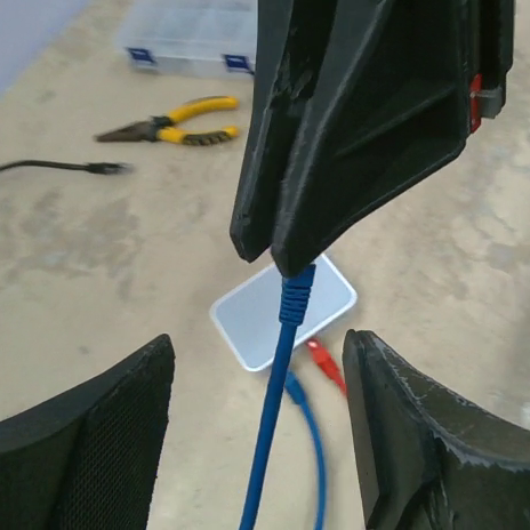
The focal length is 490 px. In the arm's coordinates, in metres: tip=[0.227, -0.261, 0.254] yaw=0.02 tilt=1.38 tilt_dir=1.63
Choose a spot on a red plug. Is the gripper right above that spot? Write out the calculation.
Red plug: pixel (323, 361)
Where the gripper would land: (347, 461)
Error right in the image ~ -0.013 m
Error up in the image ~ 0.069 m
Image right, in the arm's axes = (cos(yaw), sin(yaw)) = (cos(0.02), sin(0.02)) = (1.000, 0.020)
Image up, in the arm's axes = (-sin(yaw), cos(yaw)) = (-0.020, 1.000)
Move = error right * image right + error up * image up = -0.013 * (1.000, 0.020) + 0.069 * (-0.020, 1.000) = (-0.014, 0.069) m
Target = tip + move = (0.227, -0.261) + (-0.014, 0.069) = (0.213, -0.192) m
Distance to move = sqrt((-0.014)**2 + 0.069**2) = 0.070 m
Lined up (within 0.02 m)? 0.070 >= 0.02, so no
